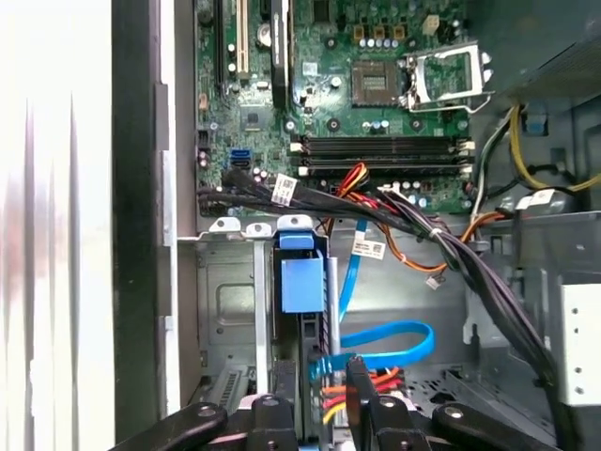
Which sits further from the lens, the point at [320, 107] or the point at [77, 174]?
point at [320, 107]
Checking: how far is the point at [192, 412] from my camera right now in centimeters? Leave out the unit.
10.3
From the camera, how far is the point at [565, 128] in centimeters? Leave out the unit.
35.2
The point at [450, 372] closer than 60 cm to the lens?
Yes.
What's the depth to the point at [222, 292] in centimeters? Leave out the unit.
33.2
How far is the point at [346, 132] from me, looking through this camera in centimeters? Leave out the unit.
33.1
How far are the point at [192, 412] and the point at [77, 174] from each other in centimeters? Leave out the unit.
11.9
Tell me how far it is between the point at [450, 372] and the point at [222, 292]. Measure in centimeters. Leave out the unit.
22.0
